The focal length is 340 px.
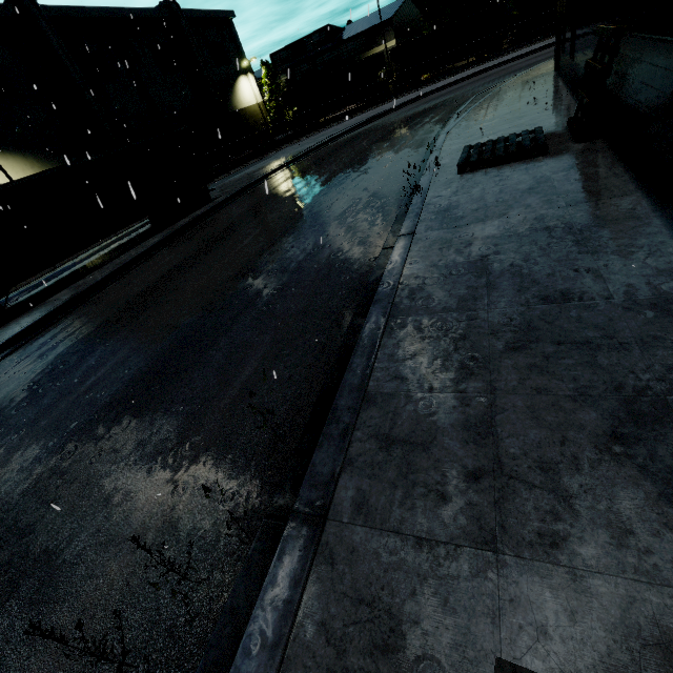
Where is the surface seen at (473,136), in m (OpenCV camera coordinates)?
(4.67, -6.82, 11.46)

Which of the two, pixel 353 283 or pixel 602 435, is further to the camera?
pixel 353 283

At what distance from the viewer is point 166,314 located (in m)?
8.20

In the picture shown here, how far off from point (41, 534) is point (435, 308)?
5.51 metres

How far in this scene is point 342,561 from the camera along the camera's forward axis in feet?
8.07

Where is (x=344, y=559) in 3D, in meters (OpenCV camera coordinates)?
(0.06, 1.63, 2.46)

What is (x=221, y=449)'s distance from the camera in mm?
4094

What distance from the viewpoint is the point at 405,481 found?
2777 millimetres

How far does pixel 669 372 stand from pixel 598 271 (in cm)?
170

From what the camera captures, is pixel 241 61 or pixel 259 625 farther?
pixel 241 61

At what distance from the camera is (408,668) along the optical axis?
6.29 feet

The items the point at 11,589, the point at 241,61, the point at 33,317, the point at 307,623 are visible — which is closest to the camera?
the point at 307,623

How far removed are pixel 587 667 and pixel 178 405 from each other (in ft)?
16.5

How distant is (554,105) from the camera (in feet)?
36.8

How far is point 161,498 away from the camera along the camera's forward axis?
12.4ft

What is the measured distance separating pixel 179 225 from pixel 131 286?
6194mm

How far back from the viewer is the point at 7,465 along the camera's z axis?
5285mm

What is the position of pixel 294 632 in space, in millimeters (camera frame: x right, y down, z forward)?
(-273, 1947, 2213)

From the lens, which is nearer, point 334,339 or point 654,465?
point 654,465

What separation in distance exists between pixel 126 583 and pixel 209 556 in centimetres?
84

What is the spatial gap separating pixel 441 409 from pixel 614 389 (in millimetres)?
1414

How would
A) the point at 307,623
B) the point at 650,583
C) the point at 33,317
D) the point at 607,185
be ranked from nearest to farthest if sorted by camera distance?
the point at 650,583 → the point at 307,623 → the point at 607,185 → the point at 33,317

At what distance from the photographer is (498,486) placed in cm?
252
